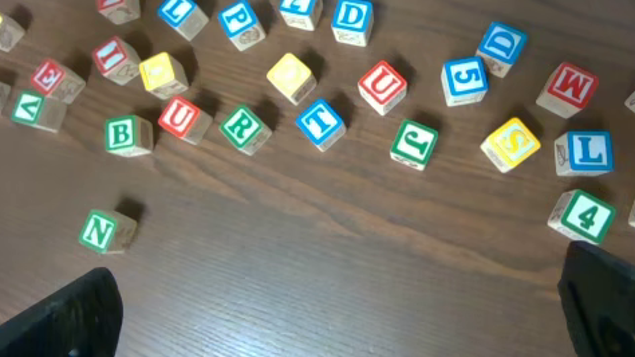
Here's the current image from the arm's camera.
camera-to-yellow-faced cube at 511,145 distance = 333 mm
sideways alignment to the yellow-faced cube at 511,145 = 140 mm right
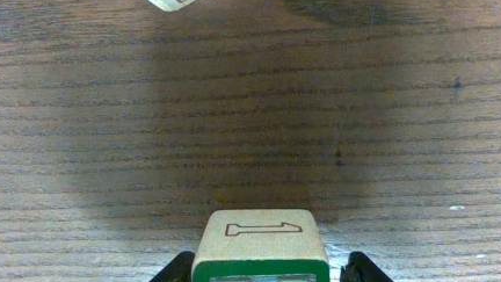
camera-to-cube at 260,266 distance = 75 mm
